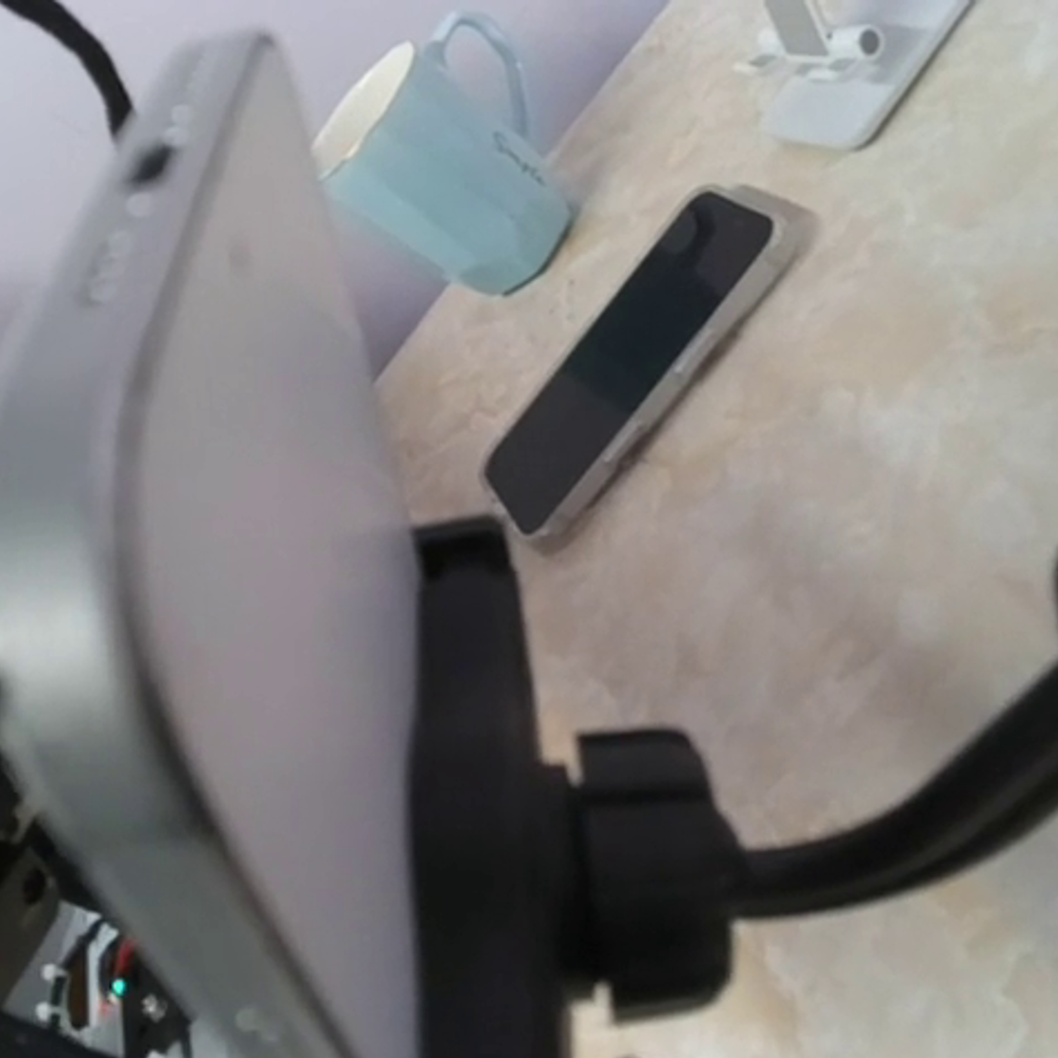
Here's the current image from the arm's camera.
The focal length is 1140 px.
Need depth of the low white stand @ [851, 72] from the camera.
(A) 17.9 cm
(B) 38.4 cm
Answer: B
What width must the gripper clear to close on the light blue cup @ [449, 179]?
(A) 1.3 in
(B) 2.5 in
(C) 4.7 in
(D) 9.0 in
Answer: C
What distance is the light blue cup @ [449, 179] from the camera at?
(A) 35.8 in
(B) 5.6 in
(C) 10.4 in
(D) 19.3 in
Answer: D
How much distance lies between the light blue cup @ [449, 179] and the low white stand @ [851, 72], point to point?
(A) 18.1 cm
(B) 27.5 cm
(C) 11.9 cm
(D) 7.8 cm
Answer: A
